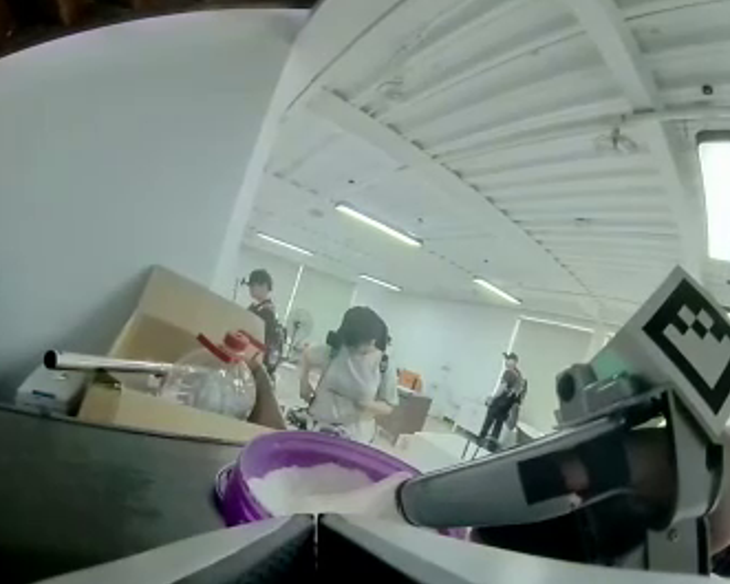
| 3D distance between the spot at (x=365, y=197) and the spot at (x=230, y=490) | 4000 millimeters. |
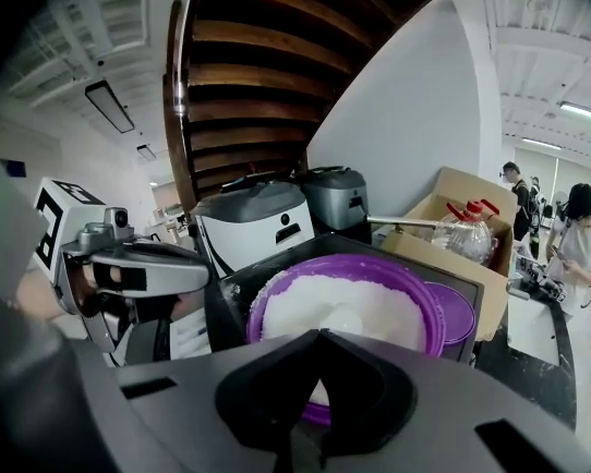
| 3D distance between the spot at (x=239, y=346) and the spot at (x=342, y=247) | 437 millimeters. |
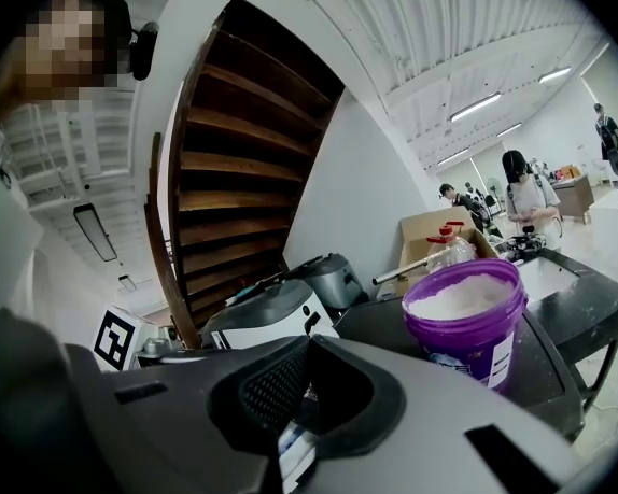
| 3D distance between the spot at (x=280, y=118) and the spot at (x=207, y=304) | 1942 millimeters. |
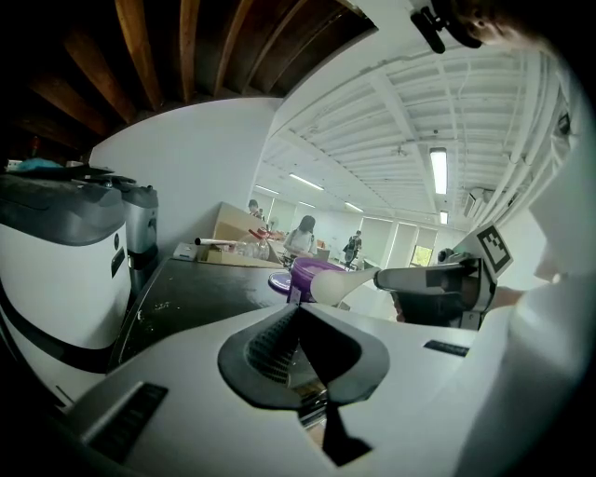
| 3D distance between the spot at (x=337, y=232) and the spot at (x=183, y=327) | 5062 millimeters. |
